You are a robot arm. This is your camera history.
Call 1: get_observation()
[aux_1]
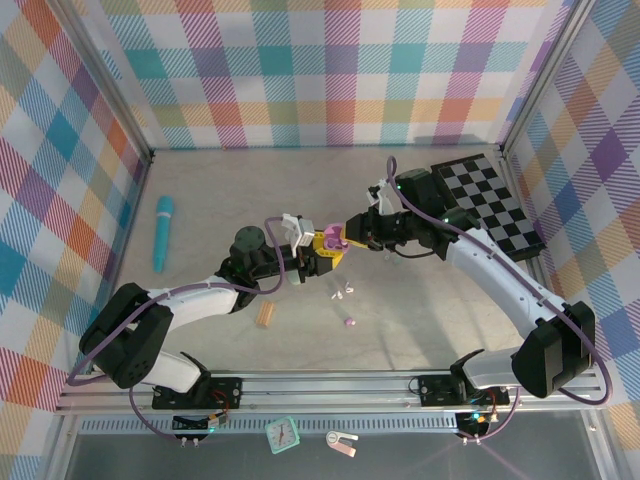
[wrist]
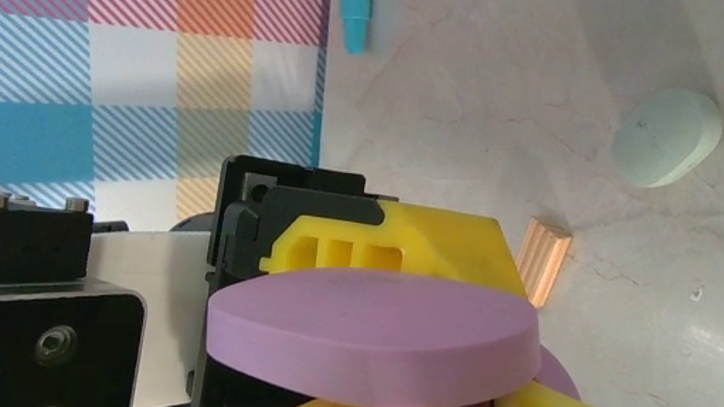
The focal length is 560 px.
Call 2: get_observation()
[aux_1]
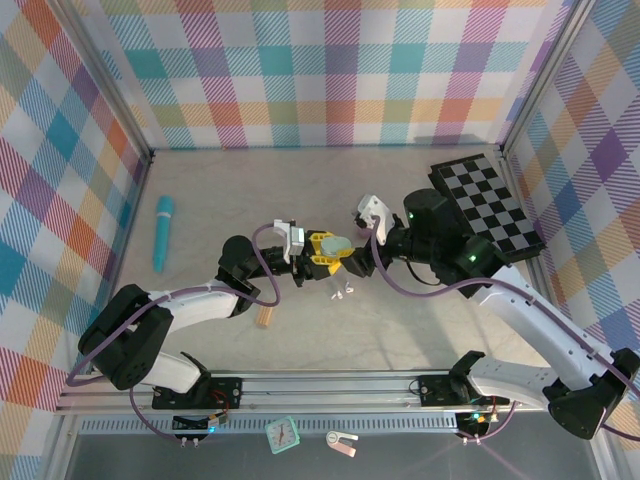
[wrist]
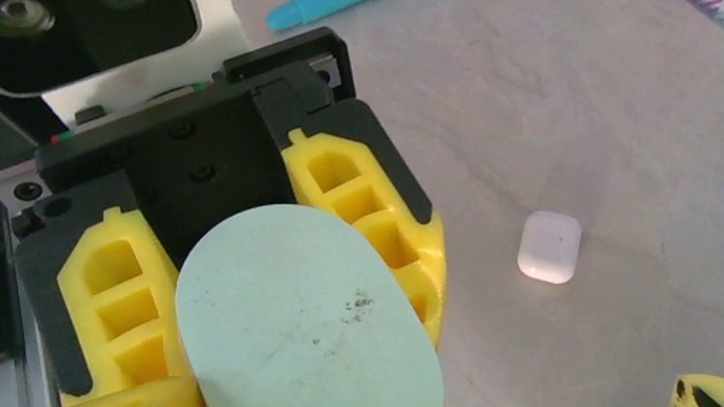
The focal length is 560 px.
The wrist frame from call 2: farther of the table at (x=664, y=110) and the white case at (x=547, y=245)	table
